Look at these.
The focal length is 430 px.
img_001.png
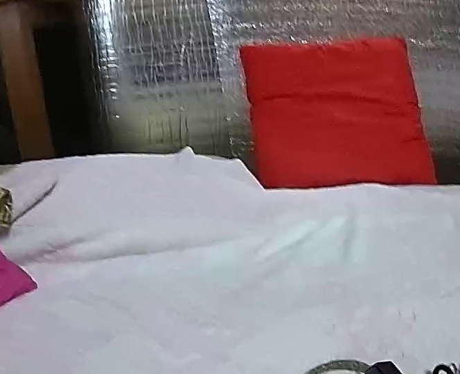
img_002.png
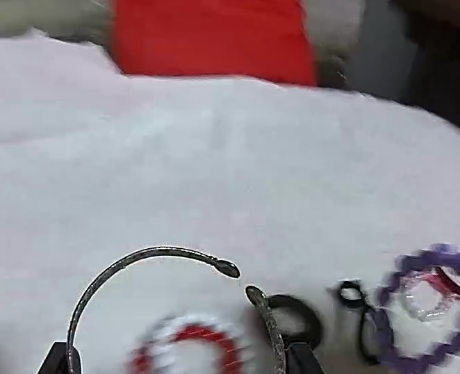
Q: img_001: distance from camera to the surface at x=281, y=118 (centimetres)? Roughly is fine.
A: 91
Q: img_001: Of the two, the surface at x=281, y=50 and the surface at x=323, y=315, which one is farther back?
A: surface at x=281, y=50
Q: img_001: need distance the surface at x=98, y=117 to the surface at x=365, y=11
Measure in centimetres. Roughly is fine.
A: 73
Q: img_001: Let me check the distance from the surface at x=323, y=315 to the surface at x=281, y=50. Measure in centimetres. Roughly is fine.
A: 72
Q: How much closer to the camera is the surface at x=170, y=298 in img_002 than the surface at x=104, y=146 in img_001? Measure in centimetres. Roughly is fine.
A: 84
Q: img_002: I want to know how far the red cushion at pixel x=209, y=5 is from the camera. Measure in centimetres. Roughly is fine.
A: 78
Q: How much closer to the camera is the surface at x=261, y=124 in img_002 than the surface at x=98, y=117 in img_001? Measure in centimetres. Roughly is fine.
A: 55
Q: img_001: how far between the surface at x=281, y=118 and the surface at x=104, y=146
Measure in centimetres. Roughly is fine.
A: 50
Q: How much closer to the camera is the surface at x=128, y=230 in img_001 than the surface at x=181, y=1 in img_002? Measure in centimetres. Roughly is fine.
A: 16
